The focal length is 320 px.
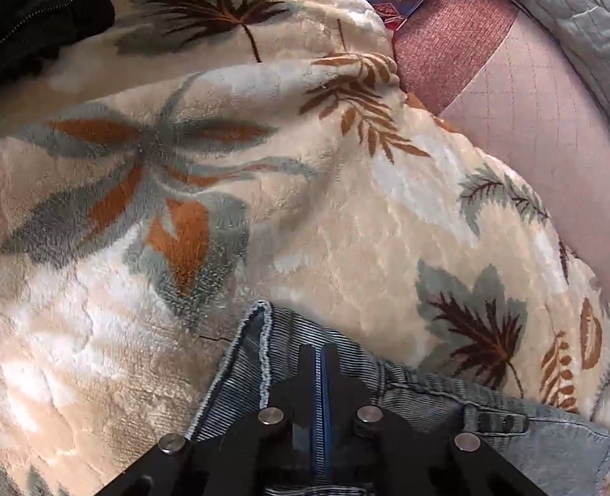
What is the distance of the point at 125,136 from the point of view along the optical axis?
128 millimetres

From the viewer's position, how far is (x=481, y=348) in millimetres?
204

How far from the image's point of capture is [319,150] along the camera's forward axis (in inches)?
7.47

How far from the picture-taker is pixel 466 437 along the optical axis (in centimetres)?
6.0

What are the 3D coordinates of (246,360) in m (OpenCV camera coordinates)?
(-0.025, 0.047, 0.125)

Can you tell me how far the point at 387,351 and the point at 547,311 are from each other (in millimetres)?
231

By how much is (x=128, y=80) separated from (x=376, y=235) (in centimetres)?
19.2

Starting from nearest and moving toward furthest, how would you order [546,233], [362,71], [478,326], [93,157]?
[93,157] < [478,326] < [362,71] < [546,233]

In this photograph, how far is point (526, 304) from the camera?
25.1 cm

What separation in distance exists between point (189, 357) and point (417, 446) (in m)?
0.088

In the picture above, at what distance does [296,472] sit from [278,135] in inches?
6.77

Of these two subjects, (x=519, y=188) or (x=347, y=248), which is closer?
(x=347, y=248)

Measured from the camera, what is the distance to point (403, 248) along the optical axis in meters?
0.204

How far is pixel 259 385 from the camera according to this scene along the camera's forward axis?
0.120 meters

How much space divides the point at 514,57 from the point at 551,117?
9.2 cm

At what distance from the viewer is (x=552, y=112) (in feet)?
0.909

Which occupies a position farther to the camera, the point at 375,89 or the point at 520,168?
the point at 520,168

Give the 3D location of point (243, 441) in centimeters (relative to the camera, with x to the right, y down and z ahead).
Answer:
(-1.6, 4.8, 6.7)

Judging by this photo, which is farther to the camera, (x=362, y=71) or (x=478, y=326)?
(x=362, y=71)

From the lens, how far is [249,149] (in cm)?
17.0

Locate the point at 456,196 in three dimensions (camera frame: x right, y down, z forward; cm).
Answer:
(13.6, -4.9, 25.9)

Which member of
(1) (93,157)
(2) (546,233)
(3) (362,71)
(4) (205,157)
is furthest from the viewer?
(2) (546,233)

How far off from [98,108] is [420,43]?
0.332 m
